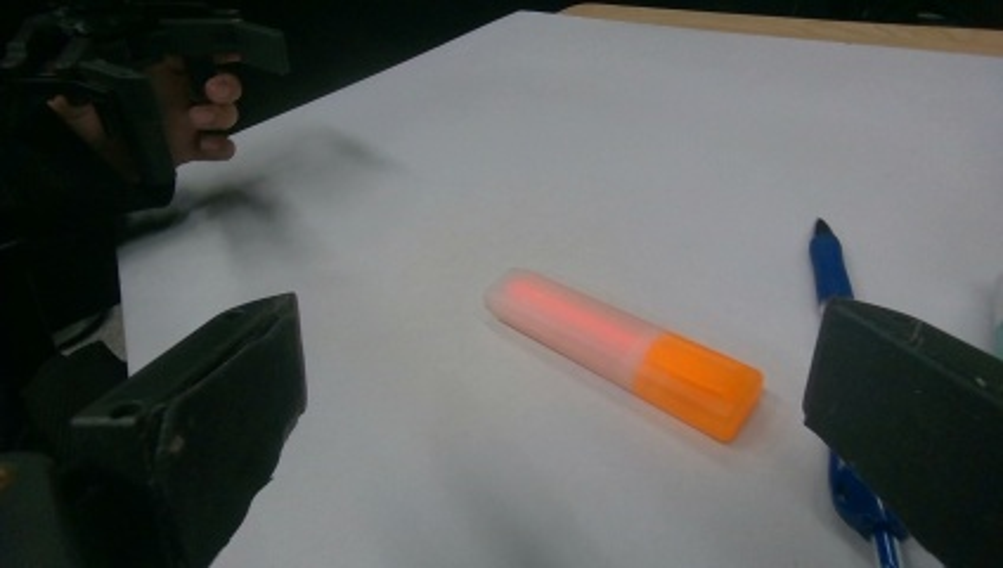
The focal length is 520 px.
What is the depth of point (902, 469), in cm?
7.1
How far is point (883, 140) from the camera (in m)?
0.270
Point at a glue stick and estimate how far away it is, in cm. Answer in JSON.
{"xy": [701, 384], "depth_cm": 16.6}
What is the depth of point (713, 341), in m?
0.198
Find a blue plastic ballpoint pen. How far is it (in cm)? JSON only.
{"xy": [857, 505], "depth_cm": 14.0}
